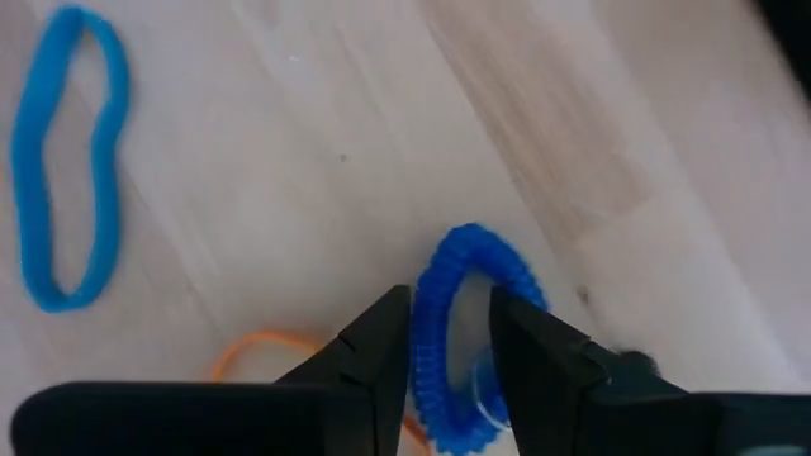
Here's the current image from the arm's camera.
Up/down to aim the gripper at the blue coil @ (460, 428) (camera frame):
down
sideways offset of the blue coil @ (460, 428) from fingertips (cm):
right by 0.4
